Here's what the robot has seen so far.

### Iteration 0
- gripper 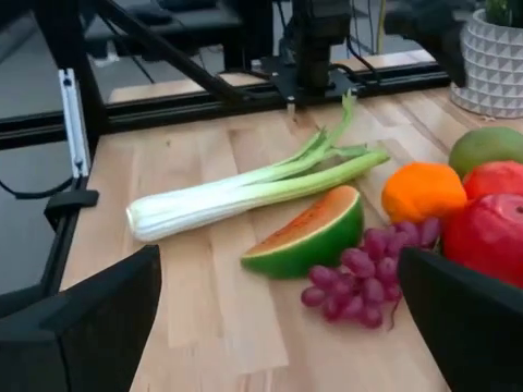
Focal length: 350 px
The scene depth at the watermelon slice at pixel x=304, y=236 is 12 inches.
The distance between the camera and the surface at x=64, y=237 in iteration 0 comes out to 15 inches.

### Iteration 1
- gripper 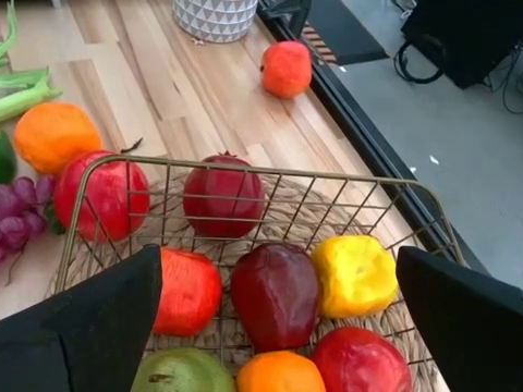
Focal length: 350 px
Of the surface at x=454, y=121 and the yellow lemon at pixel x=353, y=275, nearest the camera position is the yellow lemon at pixel x=353, y=275.
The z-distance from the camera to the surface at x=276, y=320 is 11 inches.
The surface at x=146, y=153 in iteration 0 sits 20 inches from the camera.
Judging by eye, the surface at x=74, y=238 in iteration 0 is 15 inches from the camera.
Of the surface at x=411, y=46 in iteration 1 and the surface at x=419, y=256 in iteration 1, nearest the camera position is the surface at x=419, y=256 in iteration 1.
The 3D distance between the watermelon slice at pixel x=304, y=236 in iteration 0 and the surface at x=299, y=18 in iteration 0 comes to 14 inches.
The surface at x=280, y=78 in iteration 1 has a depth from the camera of 19 inches.
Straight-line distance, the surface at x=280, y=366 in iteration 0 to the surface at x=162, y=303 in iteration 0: 5 inches.
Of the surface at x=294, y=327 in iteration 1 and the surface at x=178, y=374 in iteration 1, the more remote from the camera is the surface at x=294, y=327 in iteration 1.
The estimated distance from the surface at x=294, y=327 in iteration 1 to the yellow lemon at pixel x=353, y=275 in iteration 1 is 3 inches.
